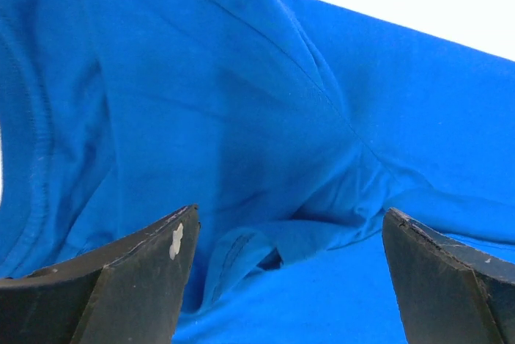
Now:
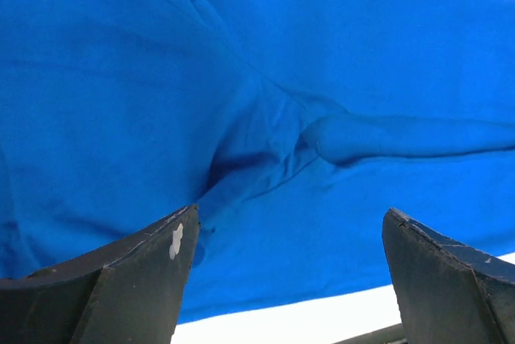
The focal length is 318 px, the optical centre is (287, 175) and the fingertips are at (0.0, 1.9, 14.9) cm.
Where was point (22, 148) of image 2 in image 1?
[131, 167]
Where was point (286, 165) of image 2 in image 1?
[364, 228]
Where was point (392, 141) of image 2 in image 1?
[465, 220]
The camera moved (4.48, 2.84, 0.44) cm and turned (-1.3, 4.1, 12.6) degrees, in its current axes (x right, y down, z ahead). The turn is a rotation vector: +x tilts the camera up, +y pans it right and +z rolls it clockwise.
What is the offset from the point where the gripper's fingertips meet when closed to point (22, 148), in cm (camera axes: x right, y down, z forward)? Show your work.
Same point in image 1: (131, 167)
Lens distortion: small
With the camera's turn undone = (131, 167) rotated by (1.3, -4.1, -12.6) degrees = (103, 197)
Parallax in x = 103 − 22 = 81 px
Pixels from centre = 103 − 287 = -184 px
Depth = (focal length × move right − pixels from centre × move ahead) / parallax = (318 × 4.48 − (-184) × 0.44) / 81 = (1424.64 − (-80.96)) / 81 = 1505.6 / 81 = 18.6 cm
Right of the camera ≈ -15.8 cm
Down from the camera ≈ -1.6 cm
From the fingertips = (right, down, depth) − fingertips = (-15.8, -1.6, 18.6) − (0.0, 1.9, 14.9) = (-15.8, -3.5, 3.7) cm
If I closed now, would that point be between the fingertips? no
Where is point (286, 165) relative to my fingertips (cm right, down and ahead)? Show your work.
Same point in image 1: (364, 228)
Lens distortion: small
With the camera's turn undone = (364, 228) rotated by (1.3, -4.1, -12.6) degrees = (349, 205)
Parallax in x = 349 − 286 = 63 px
Pixels from centre = 349 − 287 = 62 px
Depth = (focal length × move right − pixels from centre × move ahead) / parallax = (318 × 4.48 − 62 × 0.44) / 63 = (1424.64 − 27.28) / 63 = 1397.36 / 63 = 22.2 cm
Right of the camera = (x − centre x) × depth / focal length = (286 − 287) × 22.2 / 318 = -0.1 cm
Down from the camera = (y − centre y) × depth / focal length = (165 − 175) × 22.2 / 318 = -0.7 cm
From the fingertips = (right, down, depth) − fingertips = (-0.1, -0.7, 22.2) − (0.0, 1.9, 14.9) = (-0.1, -2.6, 7.3) cm
If I closed now, would that point be between the fingertips? no
